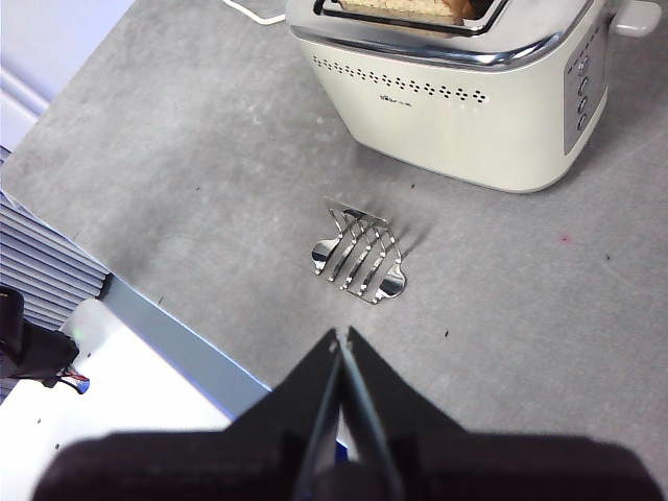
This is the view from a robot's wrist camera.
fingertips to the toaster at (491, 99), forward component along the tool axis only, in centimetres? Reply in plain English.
To be level with the toaster at (491, 99), the gripper must still advance 25 cm.
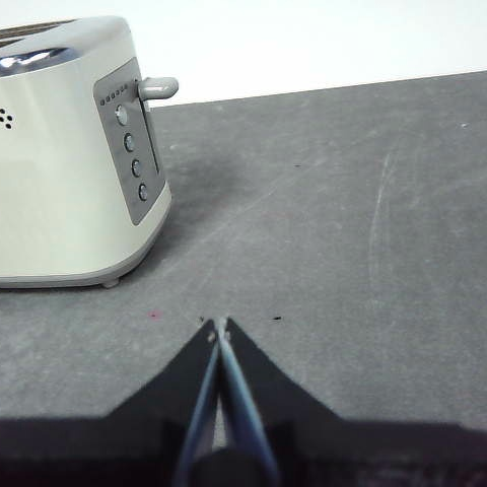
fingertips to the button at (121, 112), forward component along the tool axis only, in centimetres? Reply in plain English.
To be level with the button at (121, 112), the gripper must still advance 24 cm.
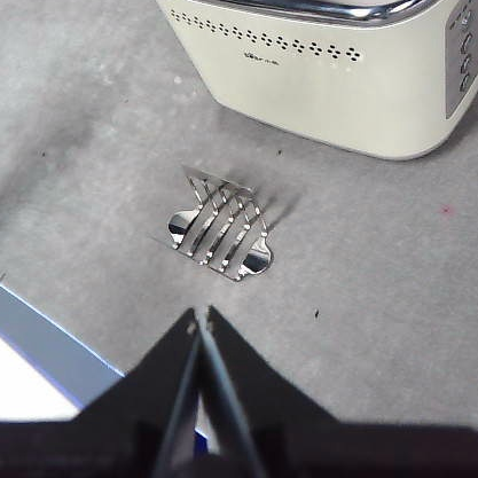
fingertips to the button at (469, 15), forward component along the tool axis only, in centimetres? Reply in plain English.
To be level with the button at (469, 15), the gripper must still advance 26 cm.
